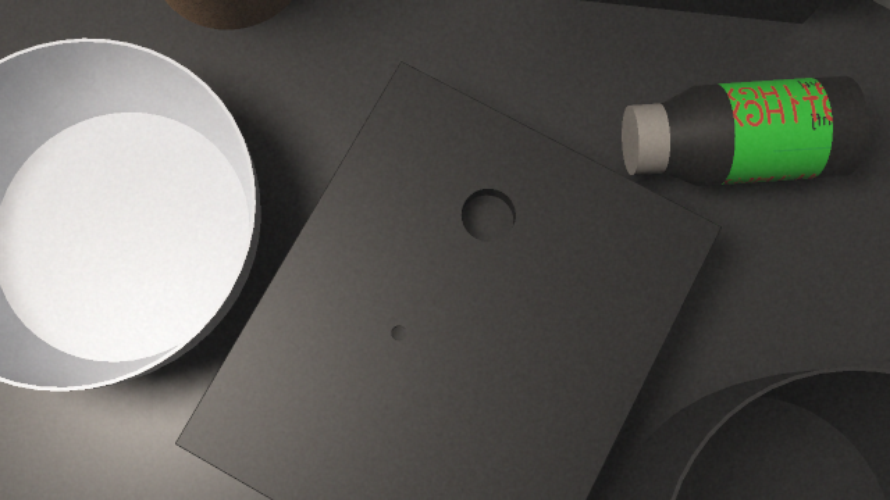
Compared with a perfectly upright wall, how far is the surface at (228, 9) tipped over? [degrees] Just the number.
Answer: 2
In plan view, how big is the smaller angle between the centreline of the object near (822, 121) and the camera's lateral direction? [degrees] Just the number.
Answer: 4
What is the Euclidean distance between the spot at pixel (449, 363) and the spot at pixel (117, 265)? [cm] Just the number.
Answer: 16
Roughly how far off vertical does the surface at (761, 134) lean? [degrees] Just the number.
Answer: 71
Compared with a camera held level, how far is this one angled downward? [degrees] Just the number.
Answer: 79
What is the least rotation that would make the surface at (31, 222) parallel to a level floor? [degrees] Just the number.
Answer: 0
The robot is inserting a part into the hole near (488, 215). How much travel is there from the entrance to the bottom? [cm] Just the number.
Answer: 1
